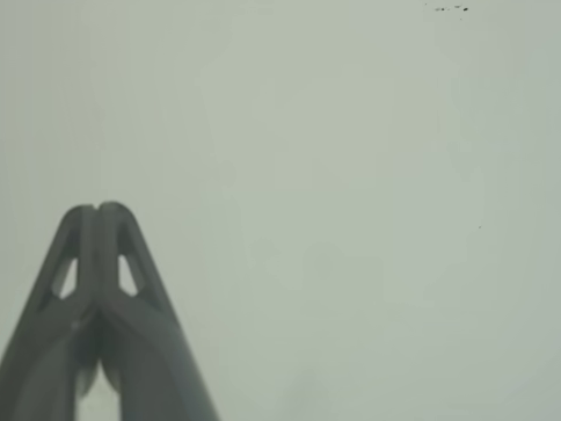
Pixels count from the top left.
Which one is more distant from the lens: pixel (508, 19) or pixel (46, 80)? pixel (508, 19)
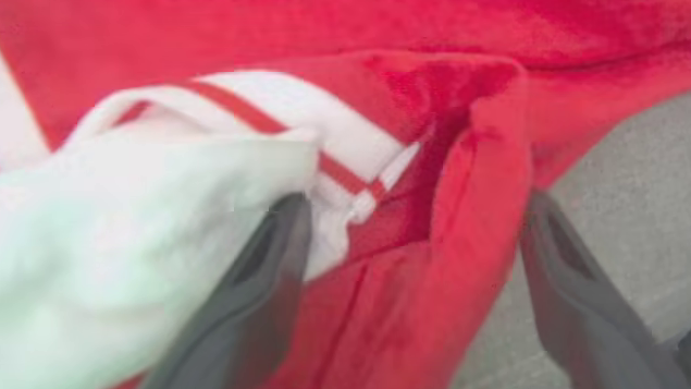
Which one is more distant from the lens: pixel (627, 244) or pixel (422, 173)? pixel (627, 244)
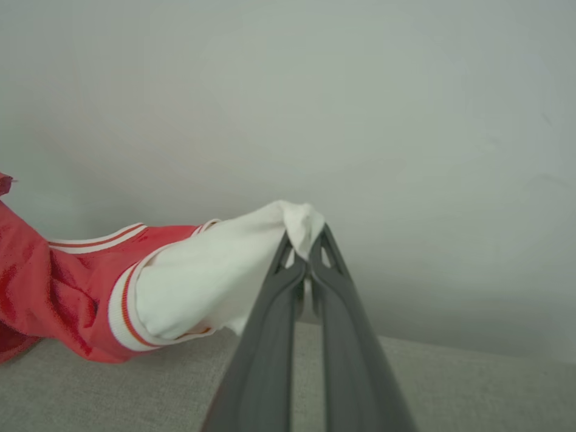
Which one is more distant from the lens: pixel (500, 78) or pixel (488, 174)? pixel (488, 174)
